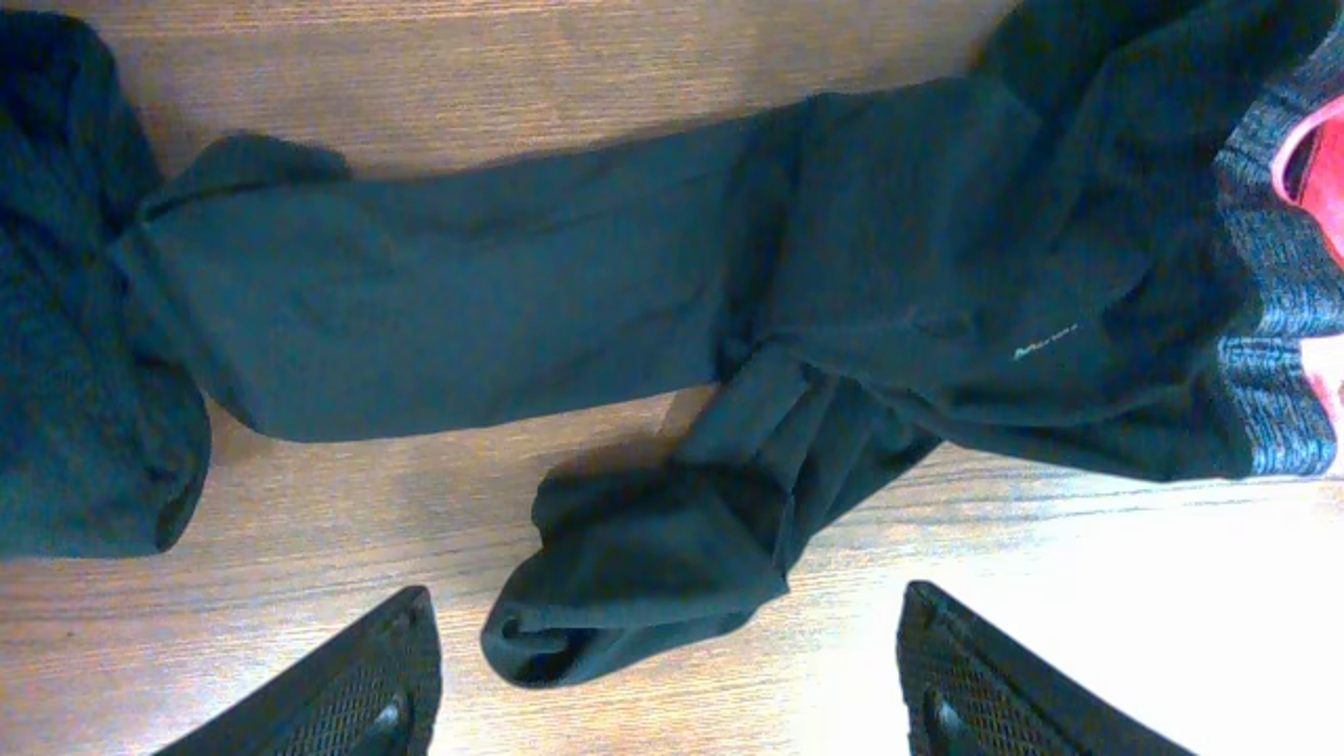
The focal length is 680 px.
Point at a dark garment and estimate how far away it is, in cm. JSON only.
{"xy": [106, 429], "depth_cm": 26.5}
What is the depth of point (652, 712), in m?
0.33
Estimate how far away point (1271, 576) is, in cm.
35.1
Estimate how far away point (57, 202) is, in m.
0.28
